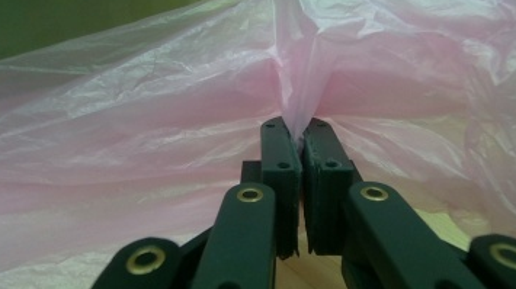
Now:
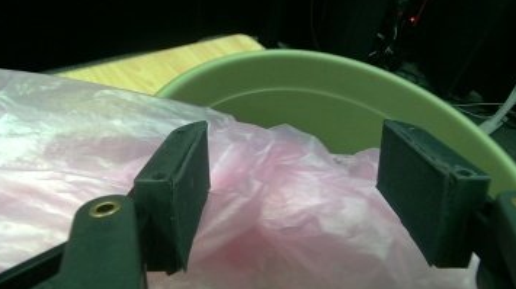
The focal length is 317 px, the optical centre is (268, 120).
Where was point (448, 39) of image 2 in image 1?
out of view
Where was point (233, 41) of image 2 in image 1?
out of view
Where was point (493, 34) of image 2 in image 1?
out of view
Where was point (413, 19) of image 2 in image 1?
out of view
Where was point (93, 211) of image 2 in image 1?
on the gripper
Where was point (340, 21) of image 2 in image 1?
out of view
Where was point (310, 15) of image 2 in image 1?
out of view
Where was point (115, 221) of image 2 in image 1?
on the gripper
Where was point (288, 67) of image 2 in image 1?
out of view
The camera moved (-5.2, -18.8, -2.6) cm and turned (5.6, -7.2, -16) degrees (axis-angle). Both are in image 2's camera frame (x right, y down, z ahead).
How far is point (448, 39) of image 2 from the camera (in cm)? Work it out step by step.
Same point in image 1: out of view, so can't triangulate
Depth ≈ 161.0 cm
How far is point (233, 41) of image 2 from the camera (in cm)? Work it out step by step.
Same point in image 1: out of view, so can't triangulate
Depth ≈ 66.2 cm
